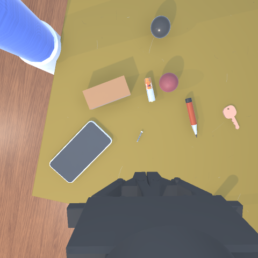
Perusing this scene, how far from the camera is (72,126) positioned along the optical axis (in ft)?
1.32

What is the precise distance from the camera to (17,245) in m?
1.14

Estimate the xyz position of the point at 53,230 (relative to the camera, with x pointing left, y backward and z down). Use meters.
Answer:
(0.476, -1.126, 0.640)

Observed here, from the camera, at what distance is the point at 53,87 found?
1.288ft

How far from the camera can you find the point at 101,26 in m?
0.38

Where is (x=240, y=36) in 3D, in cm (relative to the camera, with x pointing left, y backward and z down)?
(-23.8, -38.5, -19.7)

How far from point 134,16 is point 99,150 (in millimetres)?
297

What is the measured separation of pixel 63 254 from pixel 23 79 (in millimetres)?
1103

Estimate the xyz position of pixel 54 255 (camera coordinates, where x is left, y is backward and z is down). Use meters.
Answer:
(0.478, -1.148, 0.811)

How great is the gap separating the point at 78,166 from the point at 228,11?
465 mm

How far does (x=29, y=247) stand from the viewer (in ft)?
3.73

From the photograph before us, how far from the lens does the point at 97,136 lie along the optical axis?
0.40m

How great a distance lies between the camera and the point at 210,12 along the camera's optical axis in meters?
0.38

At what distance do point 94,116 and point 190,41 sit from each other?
0.859ft

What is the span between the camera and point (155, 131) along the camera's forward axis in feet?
1.34

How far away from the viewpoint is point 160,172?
421 mm

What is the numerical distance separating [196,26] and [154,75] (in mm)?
133
